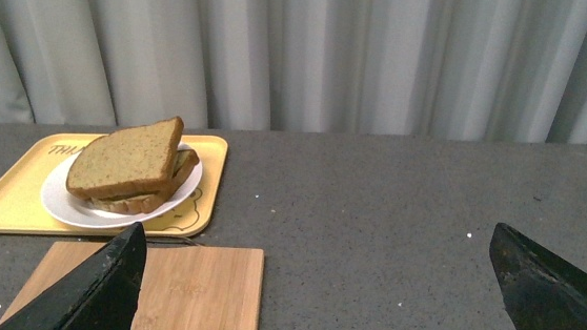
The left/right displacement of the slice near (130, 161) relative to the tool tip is 18 centimetres to the left.
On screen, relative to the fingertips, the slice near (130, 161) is higher.
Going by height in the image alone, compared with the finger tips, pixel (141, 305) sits lower.
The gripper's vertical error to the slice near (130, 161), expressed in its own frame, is 21 centimetres down.
